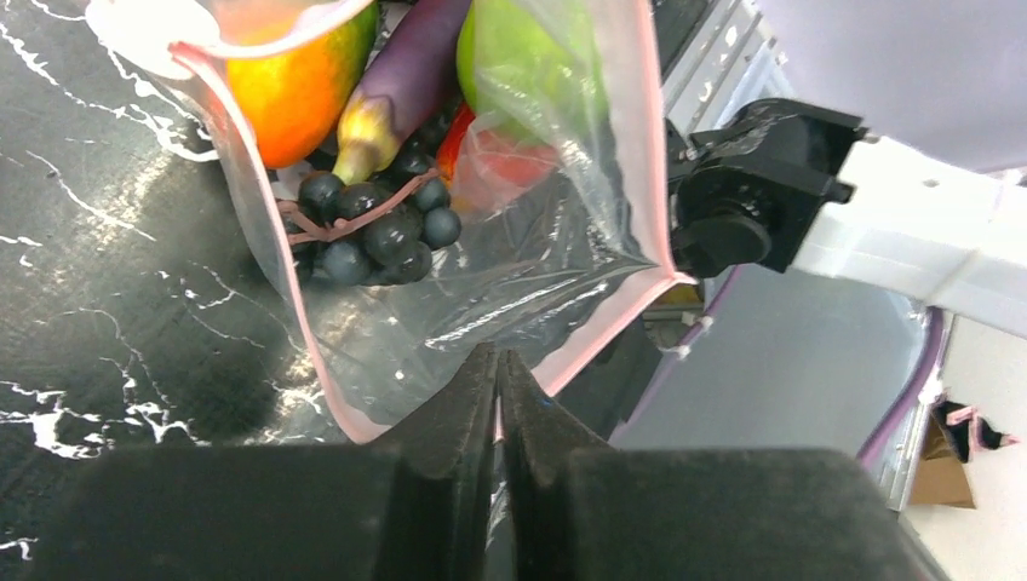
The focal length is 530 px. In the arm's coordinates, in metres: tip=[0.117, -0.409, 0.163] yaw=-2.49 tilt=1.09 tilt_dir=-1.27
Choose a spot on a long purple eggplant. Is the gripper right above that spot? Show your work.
Long purple eggplant: pixel (408, 85)
Spot straight below the gripper: (342, 354)
Gap right in the image ≈ 0.005 m
Gap up in the image ≈ 0.120 m
Image right, in the arm's axes = (cos(yaw), sin(yaw)) = (cos(-2.49), sin(-2.49)) = (-0.795, -0.606)
Image up, in the arm's axes = (-sin(yaw), cos(yaw)) = (0.606, -0.795)
Move = gap right × image right + gap up × image up = 0.005 × (-0.795, -0.606) + 0.120 × (0.606, -0.795) = (0.069, -0.098) m
Target = tip + move = (0.117, -0.409) + (0.069, -0.098) = (0.186, -0.507) m
Length of the move = √(0.069² + (-0.098)²) = 0.120 m
Lined up (within 0.02 m)? 0.120 ≥ 0.02, so no
